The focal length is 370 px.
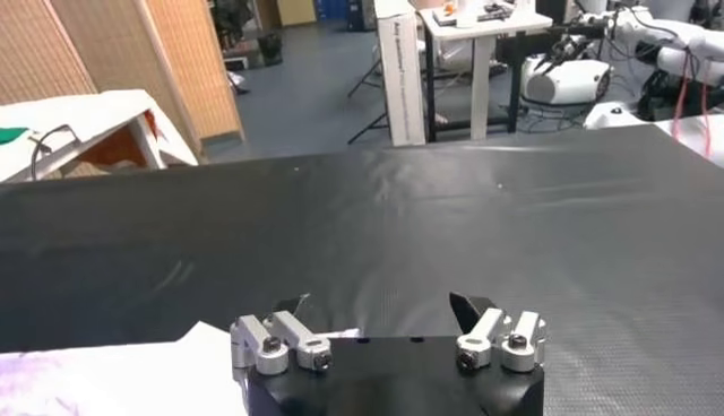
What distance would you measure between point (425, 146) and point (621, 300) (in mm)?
328

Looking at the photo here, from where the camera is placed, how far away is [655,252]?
0.332 meters

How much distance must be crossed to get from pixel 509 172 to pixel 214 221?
0.380m

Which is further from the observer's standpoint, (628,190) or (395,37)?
(395,37)

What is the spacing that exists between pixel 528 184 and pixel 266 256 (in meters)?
0.314

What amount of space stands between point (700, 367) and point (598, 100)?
2744 millimetres

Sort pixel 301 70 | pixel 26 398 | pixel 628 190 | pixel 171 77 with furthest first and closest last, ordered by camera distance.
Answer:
1. pixel 301 70
2. pixel 171 77
3. pixel 628 190
4. pixel 26 398

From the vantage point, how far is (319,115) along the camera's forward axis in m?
3.046

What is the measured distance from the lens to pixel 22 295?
0.405 metres

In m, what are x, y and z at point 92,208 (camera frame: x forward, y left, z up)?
(0.543, 0.401, 0.009)

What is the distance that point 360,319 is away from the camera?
318mm

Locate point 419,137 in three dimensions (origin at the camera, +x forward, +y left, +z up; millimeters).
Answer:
(1286, -188, 267)

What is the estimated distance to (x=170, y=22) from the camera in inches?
79.78

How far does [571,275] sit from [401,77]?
982 mm

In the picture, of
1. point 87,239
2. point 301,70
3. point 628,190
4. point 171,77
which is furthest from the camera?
point 301,70

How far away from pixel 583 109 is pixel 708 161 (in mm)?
2341

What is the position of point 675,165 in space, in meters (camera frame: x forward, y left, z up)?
(0.434, -0.367, 0.058)

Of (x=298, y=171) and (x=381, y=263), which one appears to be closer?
(x=381, y=263)

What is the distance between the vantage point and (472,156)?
51.3 centimetres

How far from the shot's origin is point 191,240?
1.463 feet

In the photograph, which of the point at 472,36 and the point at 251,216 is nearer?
the point at 251,216

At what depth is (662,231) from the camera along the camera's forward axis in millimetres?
352

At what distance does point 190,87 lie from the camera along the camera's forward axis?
2.459m
